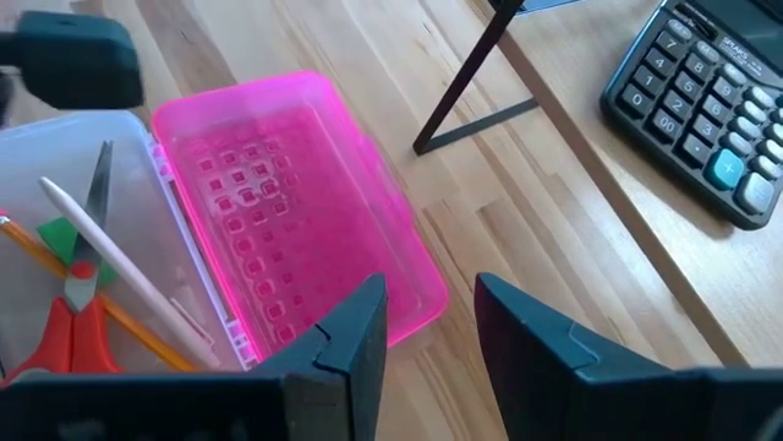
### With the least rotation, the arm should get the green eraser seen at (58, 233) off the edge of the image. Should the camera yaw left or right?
Right

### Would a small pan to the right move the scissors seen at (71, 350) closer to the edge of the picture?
Yes

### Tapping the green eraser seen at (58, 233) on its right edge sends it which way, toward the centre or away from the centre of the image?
Away from the centre

